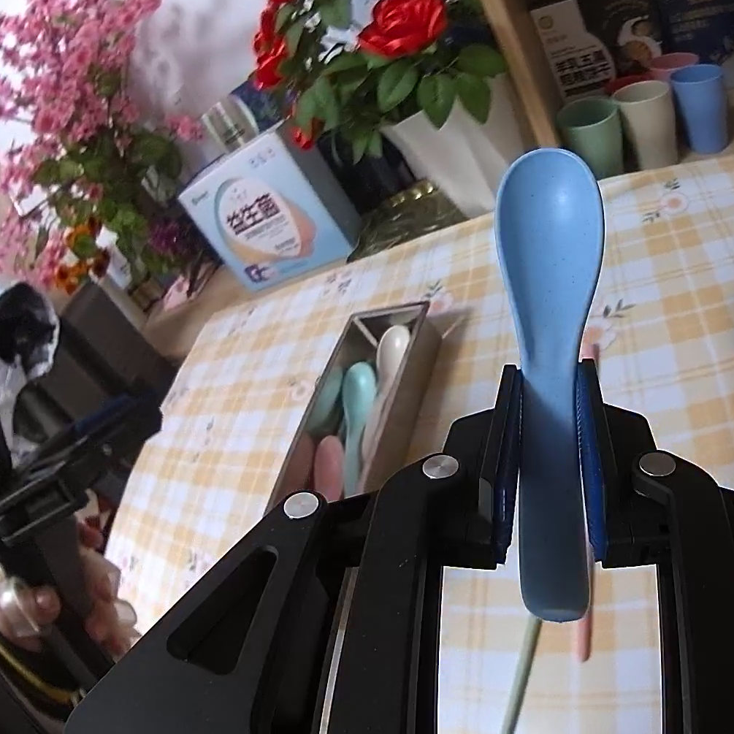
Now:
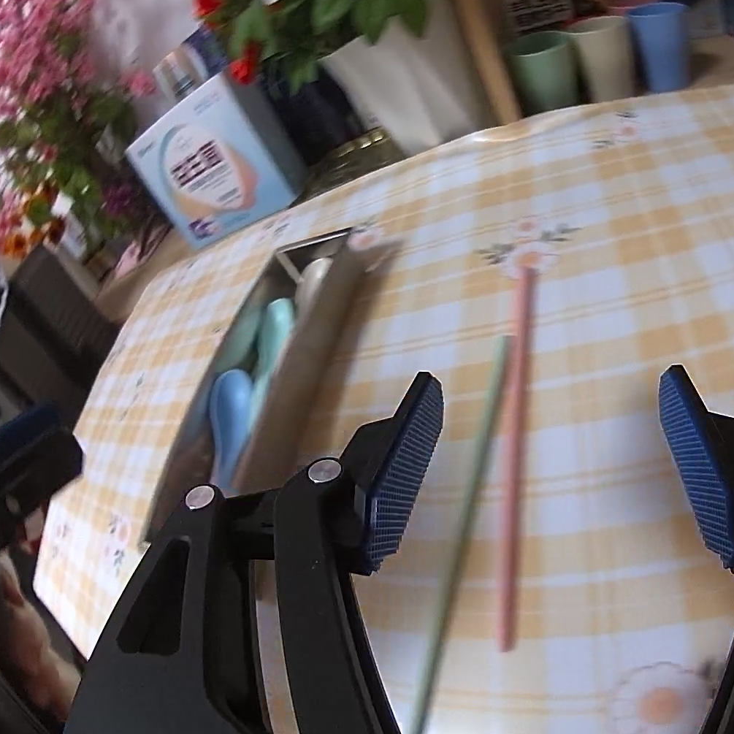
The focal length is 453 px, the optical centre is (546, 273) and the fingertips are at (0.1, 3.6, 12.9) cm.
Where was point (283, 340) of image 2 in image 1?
[368, 405]
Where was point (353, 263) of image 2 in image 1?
[430, 332]
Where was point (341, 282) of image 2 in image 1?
[422, 352]
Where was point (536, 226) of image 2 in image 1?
[595, 302]
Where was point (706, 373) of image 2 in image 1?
out of view
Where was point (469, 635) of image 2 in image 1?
[555, 650]
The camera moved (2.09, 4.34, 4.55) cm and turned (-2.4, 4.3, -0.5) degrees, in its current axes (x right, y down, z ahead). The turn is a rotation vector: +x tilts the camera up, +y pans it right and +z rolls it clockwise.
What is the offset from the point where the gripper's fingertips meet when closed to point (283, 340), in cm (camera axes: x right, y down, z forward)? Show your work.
Match in image 1: (368, 405)
Lens distortion: too large to triangulate
Estimated depth ~ 29.8 cm
Right of the camera ~ -19.9 cm
Down from the camera ~ 5.1 cm
From the fingertips = (right, down, depth) - fingertips = (-19.9, 5.1, 29.8) - (0.1, 3.6, 12.9) = (-20.0, 1.5, 16.9) cm
Between the fingers? no
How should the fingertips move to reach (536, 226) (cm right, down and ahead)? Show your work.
Match in image 1: (595, 302)
Lens distortion: small
Without the rotation = (595, 302) rotated by (2.4, -4.3, 0.5) degrees = (561, 283)
Parallax in y = 283 - 226 = 57 px
Pixels from centre = 283 - 273 = 10 px
Depth = (focal length * move down - pixels from centre * move ahead) / parallax = (453 * 4.34 - 10 * 4.55) / 57 = (1966.02 - 45.5) / 57 = 1920.52 / 57 = 33.7 cm
Right of the camera = (x - centre x) * depth / focal length = (536 - 546) * 33.7 / 453 = -0.7 cm
Down from the camera = (y - centre y) * depth / focal length = (226 - 273) * 33.7 / 453 = -3.5 cm
From the fingertips = (right, down, depth) - fingertips = (-0.7, -3.5, 33.7) - (0.1, 3.6, 12.9) = (-0.8, -7.1, 20.8) cm
Between the fingers? no
